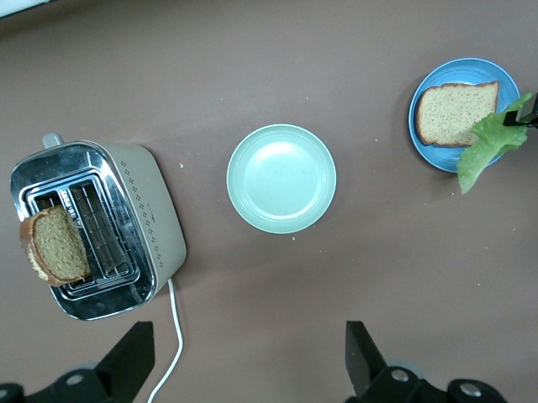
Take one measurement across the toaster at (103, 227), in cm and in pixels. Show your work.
Real size ≈ 24.5 cm
Edges: (66, 143), (138, 306)
Size in pixels = √((138 − 66)² + (306 − 143)²) = 178 px
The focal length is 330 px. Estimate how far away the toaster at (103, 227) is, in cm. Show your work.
Distance = focal length × real size ÷ size in pixels = 330 × 24.5 ÷ 178 = 45.4 cm
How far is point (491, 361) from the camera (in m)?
0.661
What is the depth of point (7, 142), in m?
0.612
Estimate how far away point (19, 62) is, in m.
0.590
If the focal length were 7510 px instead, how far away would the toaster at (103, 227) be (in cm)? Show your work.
Distance = focal length × real size ÷ size in pixels = 7510 × 24.5 ÷ 178 = 1033.7 cm
